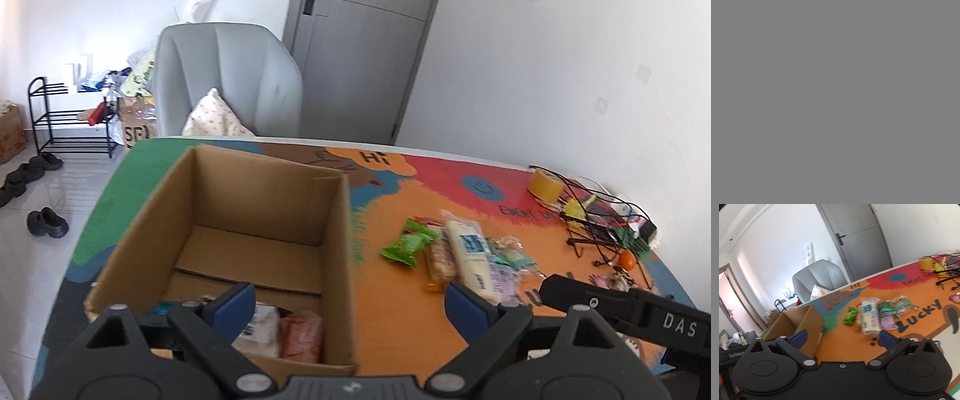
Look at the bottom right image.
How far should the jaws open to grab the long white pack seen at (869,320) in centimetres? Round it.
4cm

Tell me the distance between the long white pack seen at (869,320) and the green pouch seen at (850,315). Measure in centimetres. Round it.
9cm

